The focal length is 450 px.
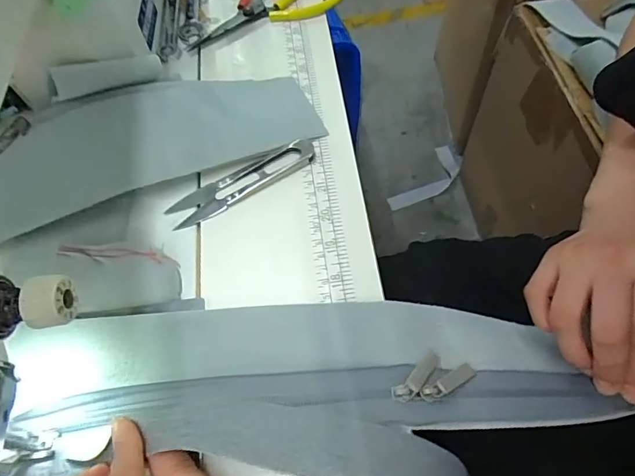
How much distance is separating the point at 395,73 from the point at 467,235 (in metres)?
0.54

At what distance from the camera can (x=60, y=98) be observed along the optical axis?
336 mm

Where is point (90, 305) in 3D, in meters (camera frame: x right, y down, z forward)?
(-0.148, 0.044, 0.301)

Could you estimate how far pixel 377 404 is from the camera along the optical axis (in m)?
0.26

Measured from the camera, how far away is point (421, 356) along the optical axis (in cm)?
27.8

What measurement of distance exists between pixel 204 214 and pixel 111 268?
0.07 meters

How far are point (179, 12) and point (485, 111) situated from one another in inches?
28.39

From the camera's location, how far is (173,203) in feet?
1.10

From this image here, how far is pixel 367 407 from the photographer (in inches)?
10.06

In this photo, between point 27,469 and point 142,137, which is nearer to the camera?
point 27,469

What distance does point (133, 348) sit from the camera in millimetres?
281

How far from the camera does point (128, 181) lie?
1.145 feet

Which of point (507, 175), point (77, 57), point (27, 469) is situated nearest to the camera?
point (27, 469)

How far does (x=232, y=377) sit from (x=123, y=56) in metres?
0.25

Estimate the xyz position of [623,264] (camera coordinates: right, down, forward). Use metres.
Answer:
(0.182, 0.016, 0.260)

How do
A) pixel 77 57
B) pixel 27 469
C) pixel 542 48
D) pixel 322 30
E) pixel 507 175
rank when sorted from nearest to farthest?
pixel 27 469 < pixel 77 57 < pixel 322 30 < pixel 542 48 < pixel 507 175

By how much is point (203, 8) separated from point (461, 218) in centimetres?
82.3

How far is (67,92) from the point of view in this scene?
33.5 cm

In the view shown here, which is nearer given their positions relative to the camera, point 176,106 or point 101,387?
point 101,387

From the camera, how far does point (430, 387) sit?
0.26 meters

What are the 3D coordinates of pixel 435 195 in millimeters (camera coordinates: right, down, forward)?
(303, -110, 1133)

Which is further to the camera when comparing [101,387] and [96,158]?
[96,158]

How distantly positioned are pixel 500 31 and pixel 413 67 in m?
0.49
